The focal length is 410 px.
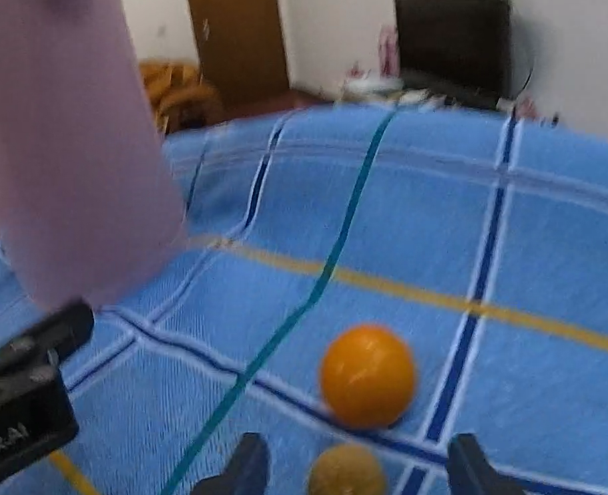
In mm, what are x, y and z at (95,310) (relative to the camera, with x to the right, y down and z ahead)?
(-134, 33, 236)

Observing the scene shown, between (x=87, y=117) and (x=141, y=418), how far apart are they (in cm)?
16.3

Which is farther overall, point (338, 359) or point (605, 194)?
point (605, 194)

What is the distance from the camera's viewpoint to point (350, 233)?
0.746ft

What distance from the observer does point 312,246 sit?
0.235 m

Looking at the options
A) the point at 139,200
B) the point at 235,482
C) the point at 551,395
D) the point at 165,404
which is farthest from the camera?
the point at 139,200

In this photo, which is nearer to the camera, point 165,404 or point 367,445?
point 367,445

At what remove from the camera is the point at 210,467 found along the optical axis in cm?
13.2

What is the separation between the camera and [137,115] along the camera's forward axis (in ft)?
0.773

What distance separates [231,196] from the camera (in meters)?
0.297

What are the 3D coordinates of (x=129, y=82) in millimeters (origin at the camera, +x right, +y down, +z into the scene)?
(-109, -107, 226)

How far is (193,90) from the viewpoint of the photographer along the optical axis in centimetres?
310.7

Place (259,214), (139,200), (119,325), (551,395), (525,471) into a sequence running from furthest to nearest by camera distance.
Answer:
(259,214), (139,200), (119,325), (551,395), (525,471)

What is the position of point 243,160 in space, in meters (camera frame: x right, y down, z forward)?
(-0.045, -0.066, 0.300)

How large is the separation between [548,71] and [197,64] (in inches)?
139.20

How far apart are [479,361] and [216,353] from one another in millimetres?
117

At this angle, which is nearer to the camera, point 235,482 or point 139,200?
point 235,482

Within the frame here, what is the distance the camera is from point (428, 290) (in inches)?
7.64

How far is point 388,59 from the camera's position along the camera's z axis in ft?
7.118

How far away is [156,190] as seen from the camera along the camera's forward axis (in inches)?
10.15

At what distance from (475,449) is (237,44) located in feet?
14.739

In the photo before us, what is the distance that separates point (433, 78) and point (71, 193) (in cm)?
191.0

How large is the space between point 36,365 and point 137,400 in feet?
0.248
